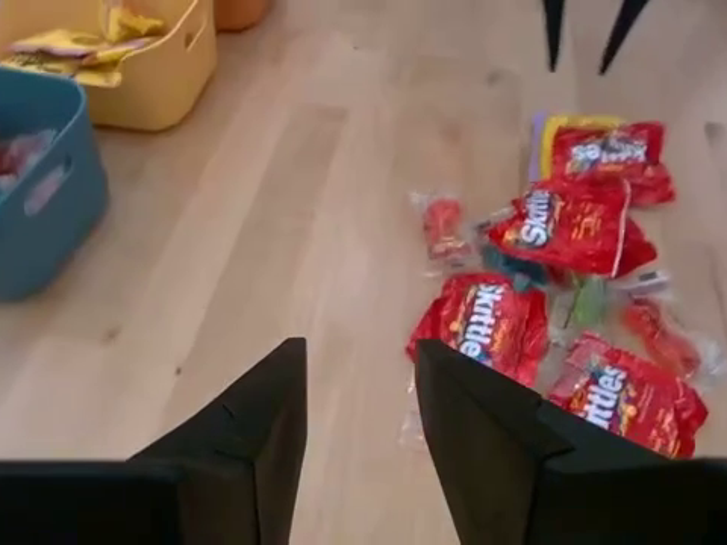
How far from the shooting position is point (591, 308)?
0.972ft

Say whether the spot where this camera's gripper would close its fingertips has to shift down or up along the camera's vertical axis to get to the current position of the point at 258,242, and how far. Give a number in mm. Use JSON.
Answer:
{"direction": "up", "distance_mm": 40}

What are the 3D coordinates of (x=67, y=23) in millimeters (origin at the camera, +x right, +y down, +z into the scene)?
(-285, -240, 448)

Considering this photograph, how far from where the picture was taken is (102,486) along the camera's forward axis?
34 millimetres

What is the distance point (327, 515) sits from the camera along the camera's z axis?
23.8cm

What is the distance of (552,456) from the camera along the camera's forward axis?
0.061 metres

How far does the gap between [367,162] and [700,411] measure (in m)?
0.260

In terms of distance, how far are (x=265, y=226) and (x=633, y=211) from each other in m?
0.259

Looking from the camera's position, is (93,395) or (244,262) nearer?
(93,395)

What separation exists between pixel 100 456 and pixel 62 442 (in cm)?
2.4

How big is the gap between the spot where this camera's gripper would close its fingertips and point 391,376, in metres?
0.176

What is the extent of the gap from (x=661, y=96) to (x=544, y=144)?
0.459 feet

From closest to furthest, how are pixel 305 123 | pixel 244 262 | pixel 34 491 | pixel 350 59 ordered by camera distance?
1. pixel 34 491
2. pixel 244 262
3. pixel 305 123
4. pixel 350 59

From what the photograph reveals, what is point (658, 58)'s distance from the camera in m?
0.472

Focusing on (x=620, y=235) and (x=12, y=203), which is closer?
(x=12, y=203)

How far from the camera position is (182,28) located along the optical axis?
13.93 inches

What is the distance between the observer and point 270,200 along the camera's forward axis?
357 mm

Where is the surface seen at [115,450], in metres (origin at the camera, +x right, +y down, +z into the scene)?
(-0.133, 0.095, 0.250)

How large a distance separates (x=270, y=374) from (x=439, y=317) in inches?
8.35

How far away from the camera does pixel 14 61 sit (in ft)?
1.318

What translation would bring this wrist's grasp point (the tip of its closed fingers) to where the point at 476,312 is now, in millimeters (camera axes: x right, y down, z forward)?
(61, 2, 169)

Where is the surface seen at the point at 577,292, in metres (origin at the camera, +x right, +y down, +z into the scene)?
(0.125, 0.012, 0.299)

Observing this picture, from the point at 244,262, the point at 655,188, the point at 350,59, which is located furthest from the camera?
the point at 350,59

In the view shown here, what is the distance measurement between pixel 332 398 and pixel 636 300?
0.189m

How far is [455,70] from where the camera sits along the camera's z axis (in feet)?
1.495

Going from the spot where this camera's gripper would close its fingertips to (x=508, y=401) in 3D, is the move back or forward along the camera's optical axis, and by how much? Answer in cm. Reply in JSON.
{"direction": "back", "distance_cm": 3.4}

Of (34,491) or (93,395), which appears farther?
(93,395)
